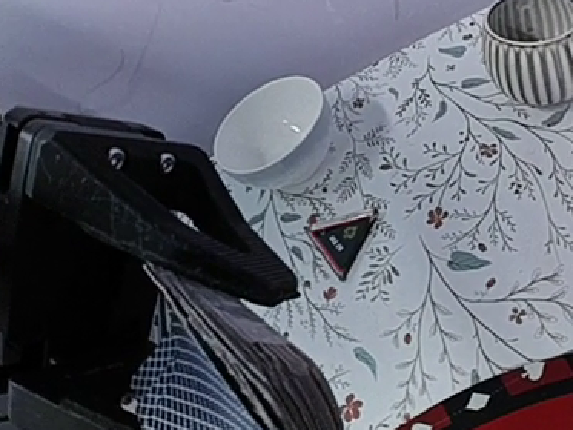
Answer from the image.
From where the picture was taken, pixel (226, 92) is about 63.4 cm away.
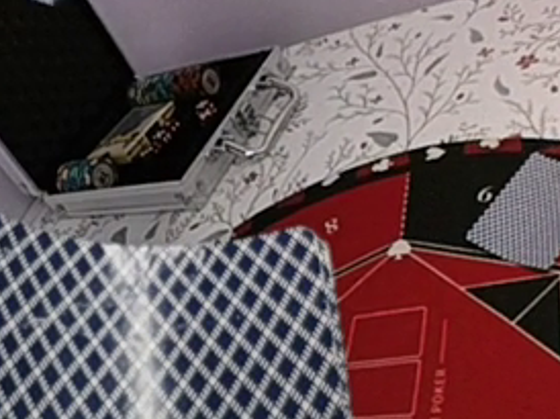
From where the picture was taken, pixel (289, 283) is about 10.0 cm away.
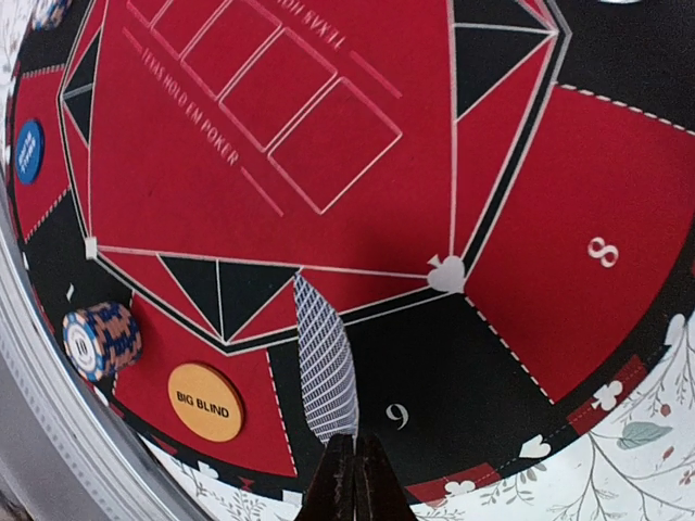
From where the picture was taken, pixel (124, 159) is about 17.2 cm away.
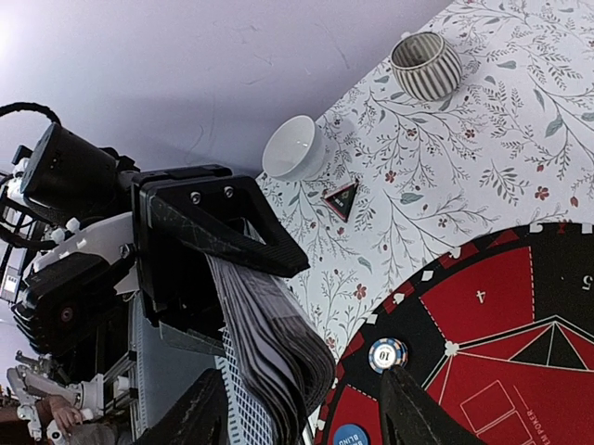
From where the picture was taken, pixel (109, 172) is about 19.6 cm away.
